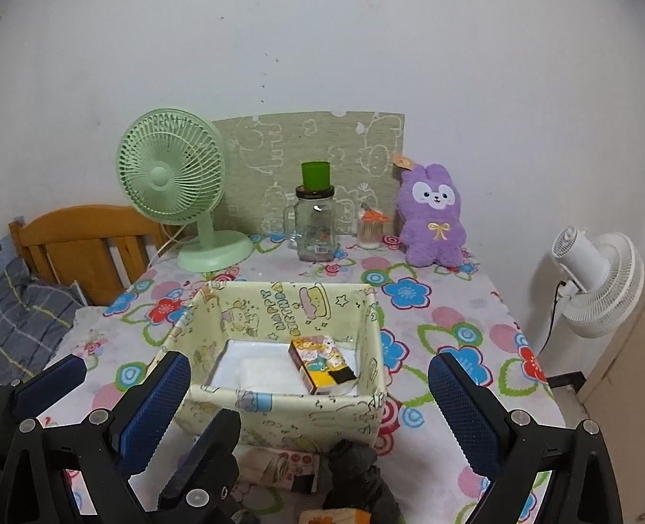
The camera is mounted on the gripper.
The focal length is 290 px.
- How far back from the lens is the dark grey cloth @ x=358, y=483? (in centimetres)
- approx. 17.5 cm
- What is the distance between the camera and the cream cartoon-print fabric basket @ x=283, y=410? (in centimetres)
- approx. 19.1 cm
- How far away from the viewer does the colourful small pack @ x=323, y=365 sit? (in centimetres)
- approx. 29.0 cm
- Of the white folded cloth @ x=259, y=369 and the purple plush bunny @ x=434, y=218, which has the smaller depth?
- the white folded cloth
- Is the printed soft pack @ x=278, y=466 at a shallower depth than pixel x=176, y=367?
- no
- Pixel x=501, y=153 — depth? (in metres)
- approx. 0.559 m
